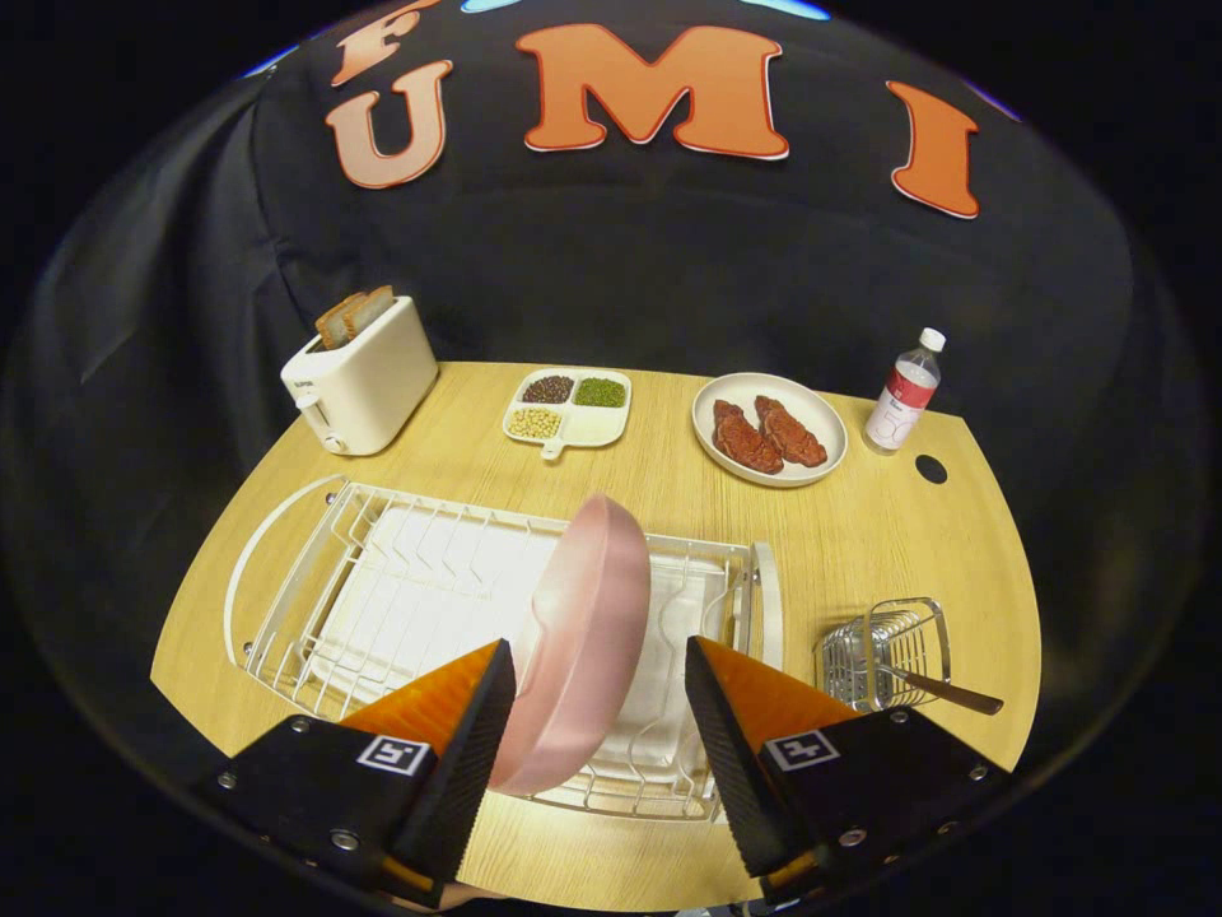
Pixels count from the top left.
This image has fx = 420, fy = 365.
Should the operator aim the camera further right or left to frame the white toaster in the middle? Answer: Left
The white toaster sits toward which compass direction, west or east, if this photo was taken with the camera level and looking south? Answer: East
